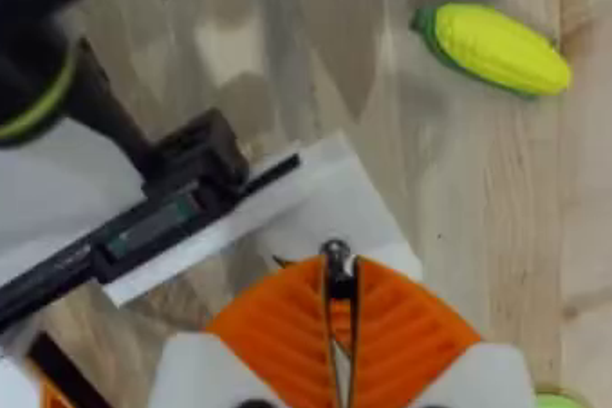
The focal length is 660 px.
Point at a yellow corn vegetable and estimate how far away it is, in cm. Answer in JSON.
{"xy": [479, 42], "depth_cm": 33.4}
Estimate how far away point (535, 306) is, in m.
0.427
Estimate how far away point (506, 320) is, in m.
0.430
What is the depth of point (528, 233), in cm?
40.8
